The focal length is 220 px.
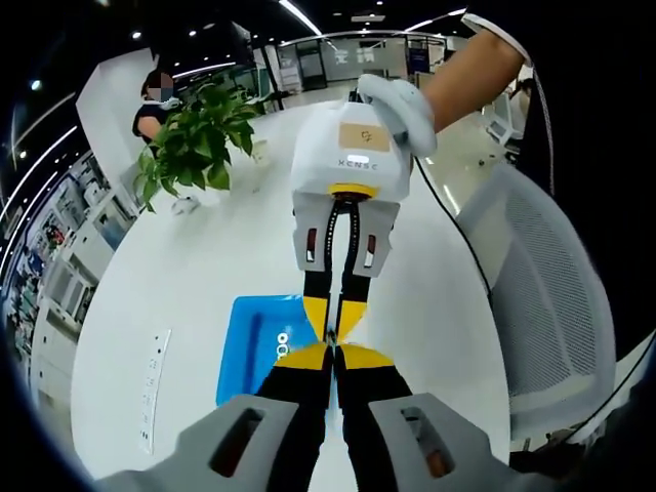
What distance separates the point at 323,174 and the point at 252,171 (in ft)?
2.205

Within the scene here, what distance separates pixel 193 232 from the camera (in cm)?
51.3

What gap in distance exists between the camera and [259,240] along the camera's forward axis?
1.452 feet

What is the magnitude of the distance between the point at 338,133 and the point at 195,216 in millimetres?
630

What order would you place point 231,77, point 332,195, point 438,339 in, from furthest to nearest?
point 231,77 → point 438,339 → point 332,195

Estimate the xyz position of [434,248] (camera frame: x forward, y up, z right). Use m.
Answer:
(0.358, -0.004, 0.183)

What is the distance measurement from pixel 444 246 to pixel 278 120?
123.3 cm

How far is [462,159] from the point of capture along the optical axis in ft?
6.158

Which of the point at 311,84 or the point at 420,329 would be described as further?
the point at 311,84

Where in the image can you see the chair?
(543, 278)

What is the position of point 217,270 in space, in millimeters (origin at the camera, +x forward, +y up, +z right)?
(404, -50, -238)

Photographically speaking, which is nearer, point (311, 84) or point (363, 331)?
point (363, 331)

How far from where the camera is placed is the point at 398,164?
0.330 feet

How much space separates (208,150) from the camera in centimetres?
36.4

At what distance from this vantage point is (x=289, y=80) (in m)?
4.507

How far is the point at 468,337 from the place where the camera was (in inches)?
9.60

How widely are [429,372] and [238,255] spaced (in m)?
0.405

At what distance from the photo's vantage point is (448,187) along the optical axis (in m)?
1.607
